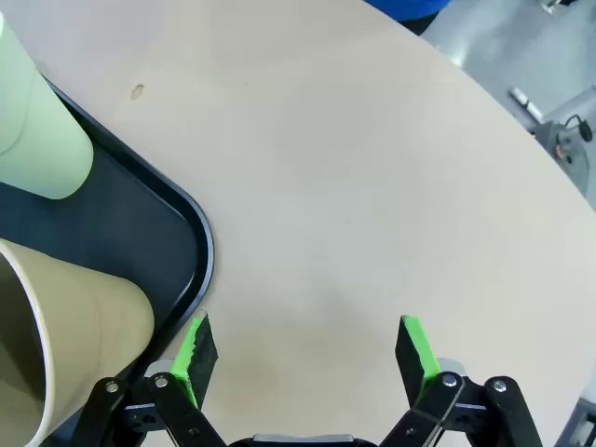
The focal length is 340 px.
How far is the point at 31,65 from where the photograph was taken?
13.1cm

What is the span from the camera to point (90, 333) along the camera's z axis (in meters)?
0.117

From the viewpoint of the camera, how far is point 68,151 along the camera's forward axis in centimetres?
19.6

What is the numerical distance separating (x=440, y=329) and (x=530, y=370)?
0.429ft

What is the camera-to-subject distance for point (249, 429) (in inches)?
9.05

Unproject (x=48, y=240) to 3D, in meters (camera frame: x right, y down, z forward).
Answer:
(-0.208, 0.004, 0.225)

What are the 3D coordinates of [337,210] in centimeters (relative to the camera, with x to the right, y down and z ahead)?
(2.9, -1.9, 26.4)

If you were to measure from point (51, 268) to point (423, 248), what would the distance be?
10.14 inches

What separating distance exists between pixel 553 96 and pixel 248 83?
2049 mm

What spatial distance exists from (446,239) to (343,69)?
180 millimetres

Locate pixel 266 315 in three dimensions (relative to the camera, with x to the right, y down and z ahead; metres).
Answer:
(-0.025, 0.059, 0.245)

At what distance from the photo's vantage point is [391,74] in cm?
29.1

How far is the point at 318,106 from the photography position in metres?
0.275

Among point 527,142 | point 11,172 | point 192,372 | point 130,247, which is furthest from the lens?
point 527,142

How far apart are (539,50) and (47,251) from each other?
2.459m

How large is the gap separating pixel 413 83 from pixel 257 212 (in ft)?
0.646

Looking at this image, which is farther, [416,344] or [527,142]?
[527,142]

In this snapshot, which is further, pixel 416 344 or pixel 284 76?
pixel 284 76

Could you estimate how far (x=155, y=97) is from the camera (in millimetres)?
257

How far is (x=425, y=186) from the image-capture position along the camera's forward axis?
0.278m

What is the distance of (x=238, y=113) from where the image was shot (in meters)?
0.265

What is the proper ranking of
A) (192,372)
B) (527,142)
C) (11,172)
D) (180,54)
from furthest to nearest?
1. (527,142)
2. (180,54)
3. (11,172)
4. (192,372)

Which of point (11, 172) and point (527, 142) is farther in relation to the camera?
point (527, 142)
